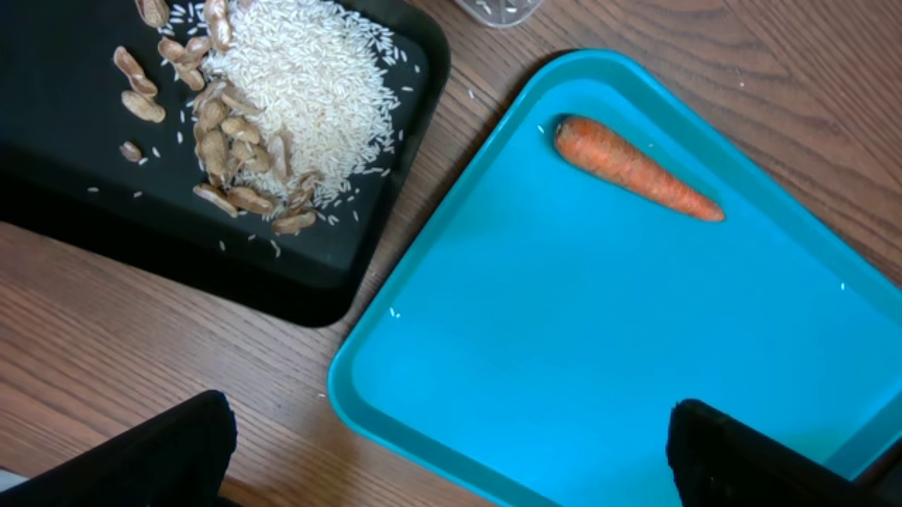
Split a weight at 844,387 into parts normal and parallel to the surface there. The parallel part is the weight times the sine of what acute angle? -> 1 degree.
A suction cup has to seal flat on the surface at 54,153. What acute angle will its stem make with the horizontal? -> 88 degrees.
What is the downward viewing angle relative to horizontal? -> 72 degrees.
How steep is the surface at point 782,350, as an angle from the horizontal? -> 0 degrees.
